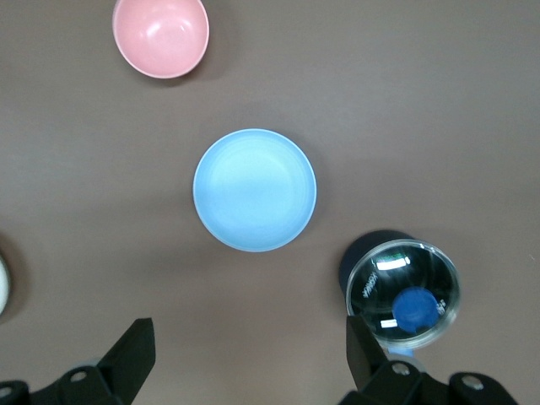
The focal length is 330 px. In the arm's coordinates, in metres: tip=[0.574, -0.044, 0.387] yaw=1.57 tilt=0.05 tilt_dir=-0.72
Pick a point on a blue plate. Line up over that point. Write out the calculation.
Blue plate: pixel (254, 183)
Spot straight below the gripper: (271, 203)
Gap right in the picture ≈ -0.027 m
Gap up in the picture ≈ 0.035 m
Picture right, in the arm's axes = (cos(yaw), sin(yaw)) = (cos(1.57), sin(1.57)) = (0.001, 1.000)
Picture up, in the arm's axes = (-sin(yaw), cos(yaw)) = (-1.000, 0.001)
Move = gap right * picture right + gap up * picture up = -0.027 * (0.001, 1.000) + 0.035 * (-1.000, 0.001) = (-0.035, -0.027) m
Goal = tip + move = (0.574, -0.044) + (-0.035, -0.027) = (0.539, -0.071) m
Length of the move = sqrt((-0.035)^2 + (-0.027)^2) = 0.044 m
Lined up before moving (within 0.02 m)? 0.044 >= 0.02, so no
